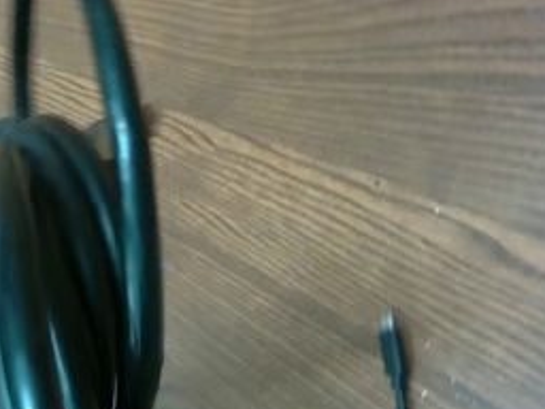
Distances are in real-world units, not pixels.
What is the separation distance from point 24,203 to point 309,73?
367 mm

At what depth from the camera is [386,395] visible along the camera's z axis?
0.354 meters

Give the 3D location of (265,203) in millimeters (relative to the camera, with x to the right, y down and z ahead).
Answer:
(-6, 0, 429)

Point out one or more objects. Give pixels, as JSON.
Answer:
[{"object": "cables", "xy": [69, 352]}]

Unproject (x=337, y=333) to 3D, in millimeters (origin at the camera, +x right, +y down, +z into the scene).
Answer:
(32, 68, 378)

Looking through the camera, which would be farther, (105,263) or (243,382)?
(243,382)

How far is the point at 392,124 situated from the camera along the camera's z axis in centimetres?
39.5

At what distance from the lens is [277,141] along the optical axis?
43.6 cm

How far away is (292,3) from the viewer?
461 mm

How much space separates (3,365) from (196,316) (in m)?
0.369

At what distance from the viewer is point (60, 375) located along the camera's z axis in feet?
0.233

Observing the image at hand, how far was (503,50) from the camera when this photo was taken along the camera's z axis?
0.372 metres

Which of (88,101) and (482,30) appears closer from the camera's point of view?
(482,30)

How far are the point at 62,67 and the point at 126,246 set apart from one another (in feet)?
1.822

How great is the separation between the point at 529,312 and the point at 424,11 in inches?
6.68

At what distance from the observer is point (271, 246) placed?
16.45 inches

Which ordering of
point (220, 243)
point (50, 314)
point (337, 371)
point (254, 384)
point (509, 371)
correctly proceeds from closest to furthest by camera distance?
1. point (50, 314)
2. point (509, 371)
3. point (337, 371)
4. point (254, 384)
5. point (220, 243)

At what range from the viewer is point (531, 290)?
0.332 metres
